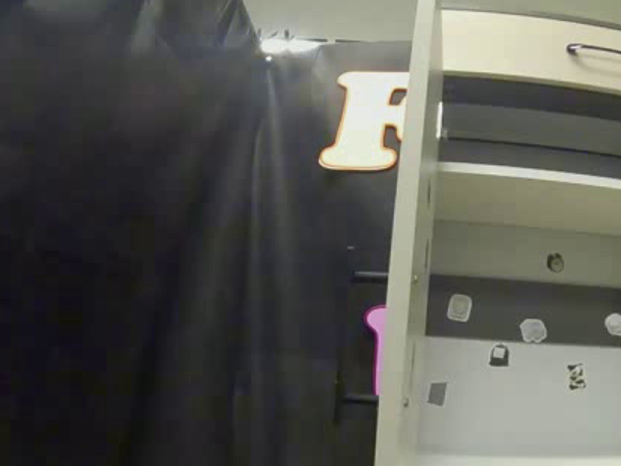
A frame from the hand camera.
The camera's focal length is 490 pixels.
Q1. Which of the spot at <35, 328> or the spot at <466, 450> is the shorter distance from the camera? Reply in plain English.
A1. Between the spot at <466, 450> and the spot at <35, 328>, the nearer to the camera turns out to be the spot at <35, 328>.

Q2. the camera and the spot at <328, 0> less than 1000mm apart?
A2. Nope

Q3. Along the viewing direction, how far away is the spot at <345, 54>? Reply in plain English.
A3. The distance from the camera to the spot at <345, 54> is 1172mm.

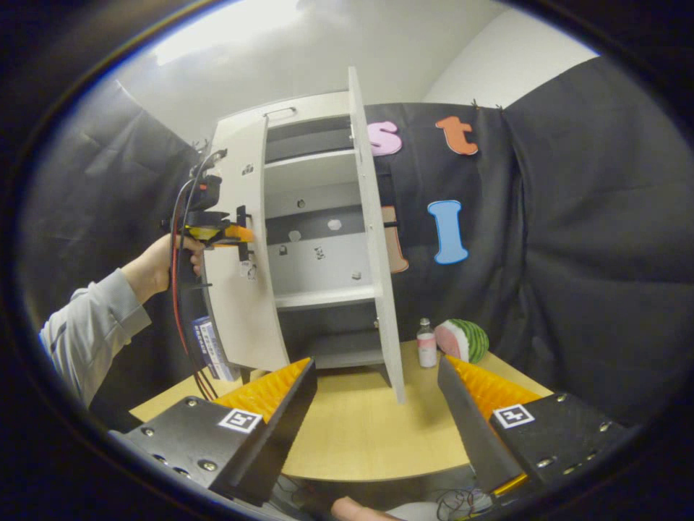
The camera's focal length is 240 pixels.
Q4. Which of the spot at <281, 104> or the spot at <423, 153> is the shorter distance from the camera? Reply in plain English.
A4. Between the spot at <423, 153> and the spot at <281, 104>, the nearer to the camera turns out to be the spot at <281, 104>.

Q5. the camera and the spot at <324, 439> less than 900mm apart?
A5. Yep

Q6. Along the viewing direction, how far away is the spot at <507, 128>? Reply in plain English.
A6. The distance from the camera to the spot at <507, 128> is 782mm.

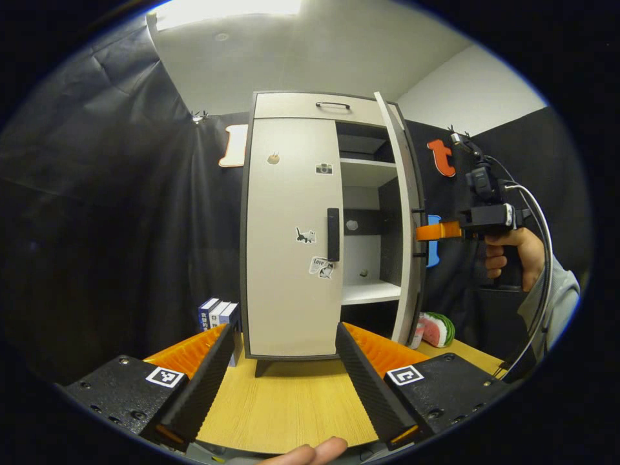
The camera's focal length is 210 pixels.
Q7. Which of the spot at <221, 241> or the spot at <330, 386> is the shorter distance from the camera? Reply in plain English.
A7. Between the spot at <330, 386> and the spot at <221, 241>, the nearer to the camera turns out to be the spot at <330, 386>.

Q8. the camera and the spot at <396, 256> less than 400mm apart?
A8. Nope

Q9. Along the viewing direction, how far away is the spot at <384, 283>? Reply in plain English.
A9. The distance from the camera to the spot at <384, 283> is 756mm.

